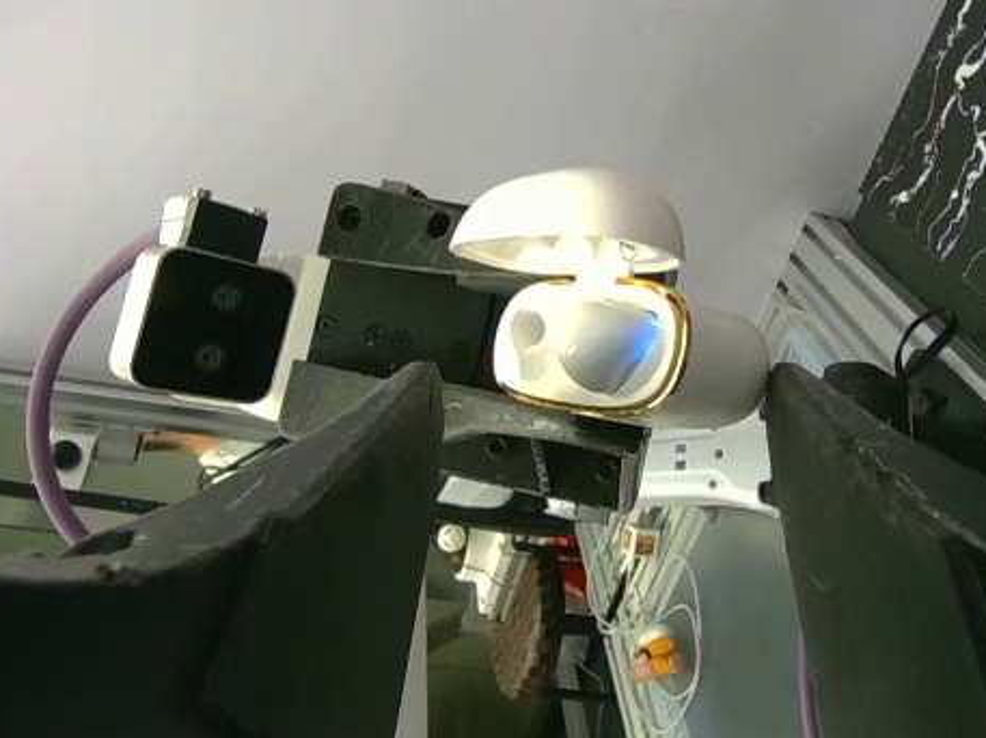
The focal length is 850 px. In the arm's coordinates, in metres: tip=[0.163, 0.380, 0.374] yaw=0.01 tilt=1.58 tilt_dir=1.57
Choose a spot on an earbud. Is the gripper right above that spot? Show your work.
Earbud: pixel (611, 344)
Where the gripper would land: (598, 378)
Offset right in the picture ≈ 0.017 m
Offset up in the picture ≈ -0.005 m (as if seen from straight overhead; perspective puts the point's pixel above the landing spot)
Picture right, in the arm's axes = (cos(yaw), sin(yaw)) = (cos(0.01), sin(0.01)) = (1.000, 0.010)
Picture up, in the arm's axes = (-sin(yaw), cos(yaw)) = (-0.010, 1.000)
Move = offset right · picture right + offset up · picture up = 0.017 · (1.000, 0.010) + (-0.005) · (-0.010, 1.000) = (0.017, -0.005) m
New position = tip + move = (0.163, 0.380) + (0.017, -0.005) = (0.180, 0.375) m
Distance to move = √(0.017² + (-0.005)²) = 0.018 m
Lined up (within 0.02 m)? 0.018 < 0.02, so yes
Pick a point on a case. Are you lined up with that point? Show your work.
Case: pixel (719, 357)
Where the gripper would land: (598, 378)
Offset right in the picture ≈ 0.022 m
Offset up in the picture ≈ -0.006 m (as if seen from straight overhead; perspective puts the point's pixel above the landing spot)
Picture right, in the arm's axes = (cos(yaw), sin(yaw)) = (cos(0.01), sin(0.01)) = (1.000, 0.010)
Picture up, in the arm's axes = (-sin(yaw), cos(yaw)) = (-0.010, 1.000)
Move = offset right · picture right + offset up · picture up = 0.022 · (1.000, 0.010) + (-0.006) · (-0.010, 1.000) = (0.022, -0.006) m
New position = tip + move = (0.163, 0.380) + (0.022, -0.006) = (0.185, 0.374) m
Distance to move = √(0.022² + (-0.006)²) = 0.023 m
Lined up (within 0.02 m)? 0.023 ≥ 0.02, so no
